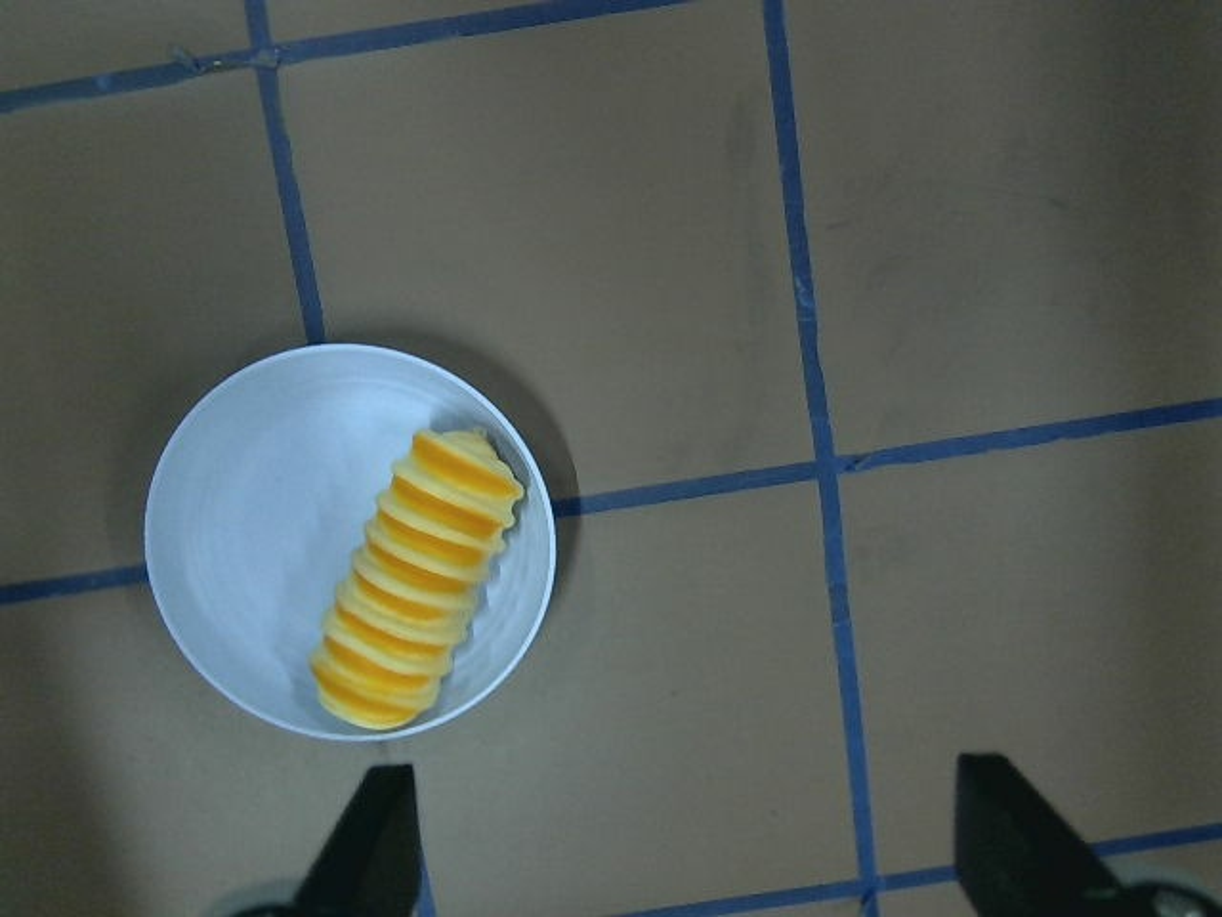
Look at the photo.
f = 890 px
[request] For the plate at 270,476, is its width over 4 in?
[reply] Yes.
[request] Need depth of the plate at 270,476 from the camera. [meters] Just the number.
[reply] 0.462
